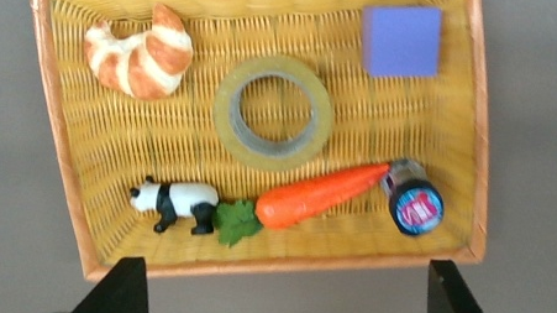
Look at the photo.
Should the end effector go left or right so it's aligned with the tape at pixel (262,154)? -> left
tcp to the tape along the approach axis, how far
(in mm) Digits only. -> 298
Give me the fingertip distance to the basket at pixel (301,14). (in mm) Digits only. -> 349
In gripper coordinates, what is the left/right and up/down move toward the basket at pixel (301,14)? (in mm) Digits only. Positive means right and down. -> [-6, -126]
